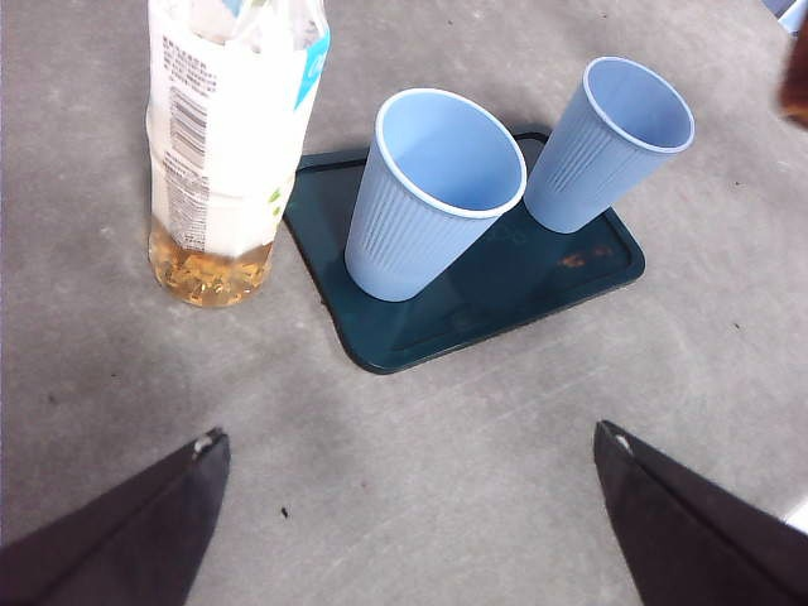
Question: Moving the bottle at pixel (236,63) so it sits at the tray at pixel (523,272): farther from the camera, or closer to the camera?
Answer: farther

Question: Does the tray at pixel (523,272) appear to the left or to the right of the bottle at pixel (236,63) in the frame?
Answer: right

Question: Vertical direction only, in the image: which way is the bottle at pixel (236,63) from the tray at pixel (523,272), up or down?
Answer: up

